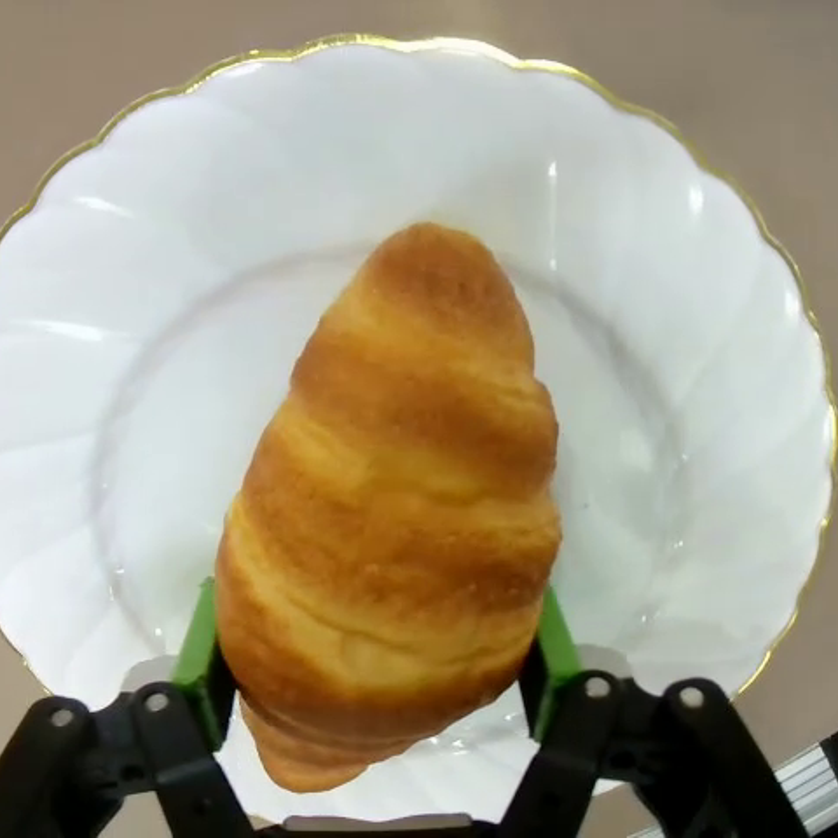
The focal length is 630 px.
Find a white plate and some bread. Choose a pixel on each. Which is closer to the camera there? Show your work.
White plate: at (51, 350), depth ≈ 12.5 cm
Bread: at (390, 507), depth ≈ 9.4 cm
Depths: 9.4 < 12.5
Closer: bread
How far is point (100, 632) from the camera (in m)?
0.159
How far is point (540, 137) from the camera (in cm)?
9.9
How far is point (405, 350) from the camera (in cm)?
9.3
